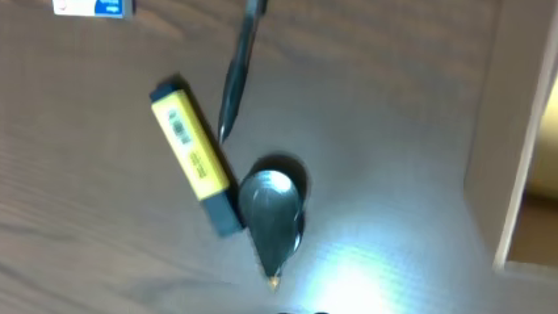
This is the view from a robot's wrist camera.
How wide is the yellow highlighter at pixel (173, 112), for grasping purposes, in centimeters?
Maybe 2.6 cm.
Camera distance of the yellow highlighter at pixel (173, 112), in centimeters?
29.3 cm.
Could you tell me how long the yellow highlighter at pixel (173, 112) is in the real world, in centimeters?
It's 11.6 cm long.
